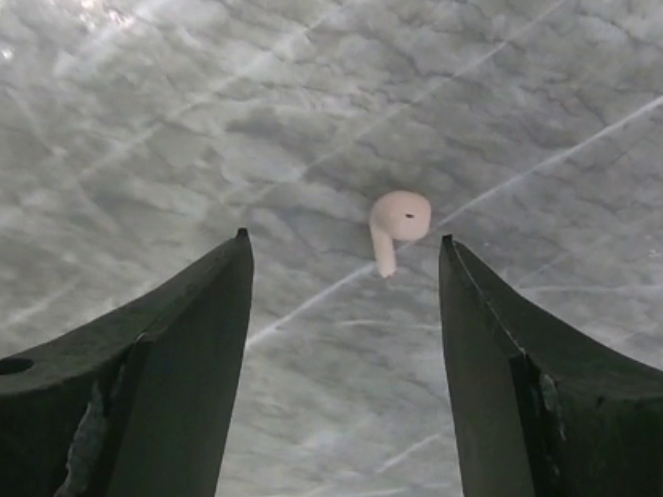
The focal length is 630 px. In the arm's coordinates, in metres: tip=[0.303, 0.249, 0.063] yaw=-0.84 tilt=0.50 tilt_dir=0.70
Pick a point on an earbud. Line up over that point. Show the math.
Earbud: at (401, 217)
Going straight down, the gripper lands at: (346, 177)
Error right in the image ≈ 0.018 m
Error up in the image ≈ -0.013 m
Image right, in the arm's axes = (cos(yaw), sin(yaw)) = (cos(-0.84), sin(-0.84)) = (0.667, -0.745)
Image up, in the arm's axes = (-sin(yaw), cos(yaw)) = (0.745, 0.667)
Move = error right × image right + error up × image up = 0.018 × (0.667, -0.745) + (-0.013) × (0.745, 0.667) = (0.002, -0.022) m
New position = tip + move = (0.303, 0.249) + (0.002, -0.022) = (0.305, 0.227) m
Distance to move = √(0.002² + (-0.022)²) = 0.022 m
Lined up already (within 0.02 m)? 0.022 ≥ 0.02, so no
